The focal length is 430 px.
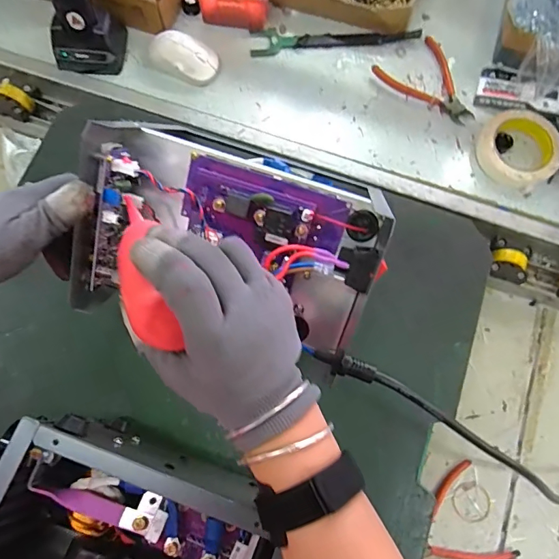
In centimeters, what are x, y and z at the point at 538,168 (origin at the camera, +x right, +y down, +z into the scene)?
(34.4, -14.7, 57.1)

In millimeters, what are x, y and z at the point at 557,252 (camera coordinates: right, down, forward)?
(383, -36, 584)

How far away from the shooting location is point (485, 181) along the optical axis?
1.892 ft

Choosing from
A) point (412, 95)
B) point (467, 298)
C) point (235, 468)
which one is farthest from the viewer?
point (412, 95)

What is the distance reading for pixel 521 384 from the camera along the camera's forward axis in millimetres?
572

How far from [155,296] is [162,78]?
1.644 feet

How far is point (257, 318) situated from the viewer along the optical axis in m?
0.227

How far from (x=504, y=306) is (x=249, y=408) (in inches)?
19.85

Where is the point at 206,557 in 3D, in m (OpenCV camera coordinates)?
(-0.055, 0.211, 0.318)

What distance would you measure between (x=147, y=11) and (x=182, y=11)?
7.6cm

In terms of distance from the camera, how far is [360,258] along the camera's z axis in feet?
1.041

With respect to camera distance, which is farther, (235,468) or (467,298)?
(467,298)

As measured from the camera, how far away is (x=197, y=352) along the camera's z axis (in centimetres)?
22.3

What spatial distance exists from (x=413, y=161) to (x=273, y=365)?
0.454 m

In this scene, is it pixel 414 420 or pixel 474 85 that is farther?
pixel 474 85

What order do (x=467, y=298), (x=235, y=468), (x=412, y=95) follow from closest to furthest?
(x=235, y=468) < (x=467, y=298) < (x=412, y=95)

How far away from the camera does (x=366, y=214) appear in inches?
14.23

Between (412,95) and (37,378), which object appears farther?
(412,95)

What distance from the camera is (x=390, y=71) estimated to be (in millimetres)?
642

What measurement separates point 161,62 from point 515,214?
514mm

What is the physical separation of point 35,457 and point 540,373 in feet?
1.976

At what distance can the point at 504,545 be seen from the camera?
0.510 metres

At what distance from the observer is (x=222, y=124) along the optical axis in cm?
60.1
